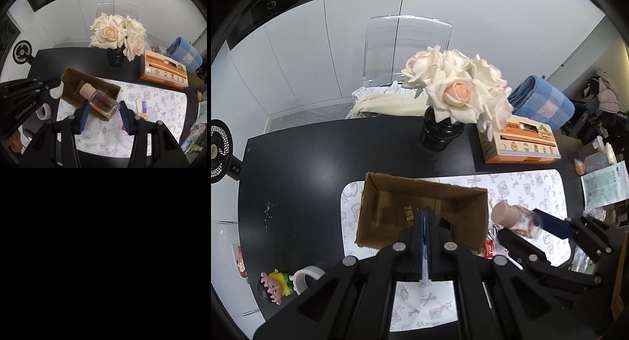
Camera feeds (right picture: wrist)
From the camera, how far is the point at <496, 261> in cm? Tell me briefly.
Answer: 6.6 cm.
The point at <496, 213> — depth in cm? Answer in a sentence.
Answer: I'd estimate 12.5 cm.
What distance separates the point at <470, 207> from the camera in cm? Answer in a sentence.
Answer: The camera is 29.3 cm from the point at <470, 207>.
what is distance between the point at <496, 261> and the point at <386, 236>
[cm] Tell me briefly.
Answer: Estimated: 29.2 cm.
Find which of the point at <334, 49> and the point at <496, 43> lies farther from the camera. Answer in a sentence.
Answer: My answer is the point at <496, 43>.
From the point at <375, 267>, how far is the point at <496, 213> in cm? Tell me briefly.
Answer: Just about 10.6 cm.
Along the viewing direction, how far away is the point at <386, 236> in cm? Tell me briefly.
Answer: 31.9 cm or so.
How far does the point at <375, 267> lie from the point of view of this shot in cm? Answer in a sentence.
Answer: Its depth is about 6.4 cm.
